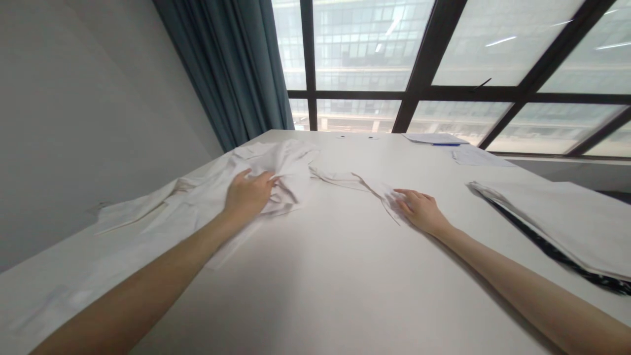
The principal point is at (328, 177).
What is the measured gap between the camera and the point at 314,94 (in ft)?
4.08

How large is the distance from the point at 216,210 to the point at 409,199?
400mm

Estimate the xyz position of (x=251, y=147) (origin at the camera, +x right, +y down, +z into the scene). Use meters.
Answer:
(-0.293, -0.153, 0.589)

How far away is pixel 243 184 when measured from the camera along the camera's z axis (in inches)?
10.32

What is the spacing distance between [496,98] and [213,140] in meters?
2.32

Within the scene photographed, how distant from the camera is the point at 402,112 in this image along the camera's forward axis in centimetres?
130.8

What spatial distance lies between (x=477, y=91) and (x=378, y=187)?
1540 mm

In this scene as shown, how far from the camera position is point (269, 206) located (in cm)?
31.4

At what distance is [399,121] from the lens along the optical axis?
1.36 metres

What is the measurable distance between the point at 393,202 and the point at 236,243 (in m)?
0.37

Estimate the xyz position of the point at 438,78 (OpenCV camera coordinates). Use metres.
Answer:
(0.815, -0.968, 1.133)

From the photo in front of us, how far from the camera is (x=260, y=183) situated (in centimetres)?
26.9

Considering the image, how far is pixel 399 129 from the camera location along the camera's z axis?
4.558ft

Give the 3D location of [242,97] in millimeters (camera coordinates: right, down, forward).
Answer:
(-637, -795, 1150)

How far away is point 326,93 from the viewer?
4.207 ft

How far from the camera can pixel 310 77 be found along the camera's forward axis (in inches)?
46.66
